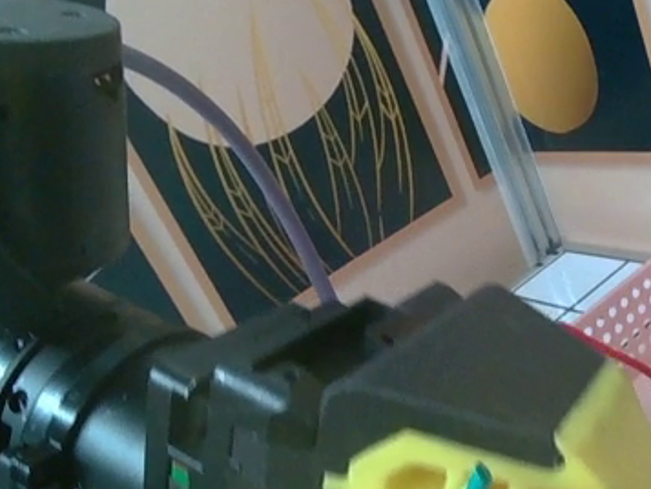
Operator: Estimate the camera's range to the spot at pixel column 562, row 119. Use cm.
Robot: 80.4 centimeters
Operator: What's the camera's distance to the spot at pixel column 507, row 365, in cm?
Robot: 12.4 centimeters
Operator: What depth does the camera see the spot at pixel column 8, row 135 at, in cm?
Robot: 15.9 centimeters
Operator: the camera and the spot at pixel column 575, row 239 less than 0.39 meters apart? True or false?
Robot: false
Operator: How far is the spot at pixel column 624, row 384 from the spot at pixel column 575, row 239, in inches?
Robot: 32.0 inches
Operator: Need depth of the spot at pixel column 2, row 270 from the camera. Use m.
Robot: 0.171 meters
